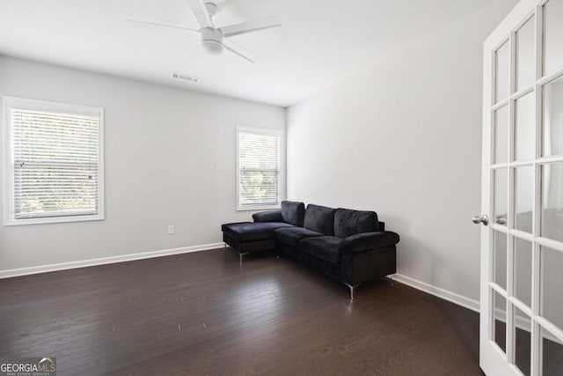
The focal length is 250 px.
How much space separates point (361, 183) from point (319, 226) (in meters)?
0.90

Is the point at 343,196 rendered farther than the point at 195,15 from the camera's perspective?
Yes

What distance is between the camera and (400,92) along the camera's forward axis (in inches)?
120

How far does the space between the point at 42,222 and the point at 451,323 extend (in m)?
4.86

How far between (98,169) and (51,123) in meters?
0.80

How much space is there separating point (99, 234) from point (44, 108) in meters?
1.86

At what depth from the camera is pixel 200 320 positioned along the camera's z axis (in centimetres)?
219

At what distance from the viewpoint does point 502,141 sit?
1469 mm

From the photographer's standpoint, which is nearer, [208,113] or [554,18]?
[554,18]

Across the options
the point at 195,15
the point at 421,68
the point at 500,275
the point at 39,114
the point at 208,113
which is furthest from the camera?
the point at 208,113

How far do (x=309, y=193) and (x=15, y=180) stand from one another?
168 inches

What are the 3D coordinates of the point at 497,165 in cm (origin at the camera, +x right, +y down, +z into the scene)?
(130, -14, 149)

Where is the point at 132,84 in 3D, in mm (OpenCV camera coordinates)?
(-2345, -1618, 3887)

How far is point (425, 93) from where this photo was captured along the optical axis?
2779 millimetres

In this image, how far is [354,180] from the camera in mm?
3713

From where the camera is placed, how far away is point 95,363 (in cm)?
167

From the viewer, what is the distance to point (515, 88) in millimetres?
1364

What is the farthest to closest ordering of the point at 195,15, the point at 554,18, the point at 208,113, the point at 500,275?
the point at 208,113 > the point at 195,15 > the point at 500,275 > the point at 554,18

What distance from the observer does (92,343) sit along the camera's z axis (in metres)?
1.87

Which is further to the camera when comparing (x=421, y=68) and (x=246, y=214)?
(x=246, y=214)

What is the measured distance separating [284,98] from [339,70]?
1401mm

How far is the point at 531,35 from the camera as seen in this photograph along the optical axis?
124cm

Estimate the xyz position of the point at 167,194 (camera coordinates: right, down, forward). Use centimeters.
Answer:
(-193, 10, 418)
